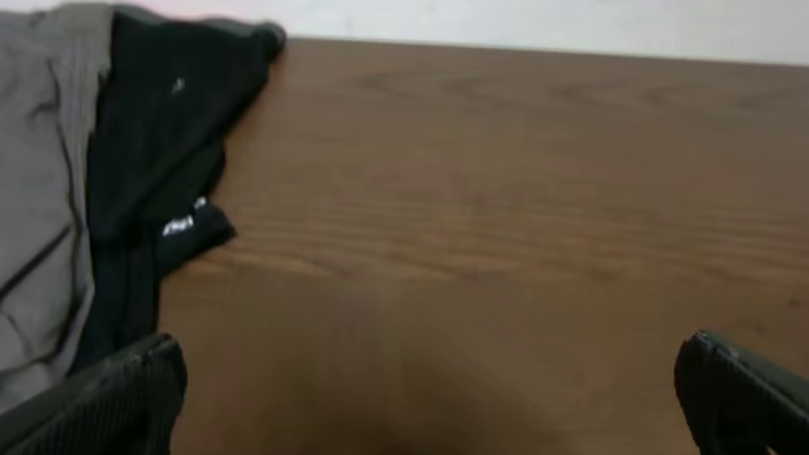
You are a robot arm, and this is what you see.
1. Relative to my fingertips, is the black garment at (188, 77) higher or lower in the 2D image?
higher
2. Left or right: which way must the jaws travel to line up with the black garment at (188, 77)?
left
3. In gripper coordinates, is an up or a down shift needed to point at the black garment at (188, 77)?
down
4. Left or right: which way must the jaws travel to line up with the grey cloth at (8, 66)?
left
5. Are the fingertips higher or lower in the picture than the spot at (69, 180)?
lower
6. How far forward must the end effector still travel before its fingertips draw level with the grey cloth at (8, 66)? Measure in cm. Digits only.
29.4
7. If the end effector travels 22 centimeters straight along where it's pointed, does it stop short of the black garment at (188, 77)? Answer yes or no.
yes
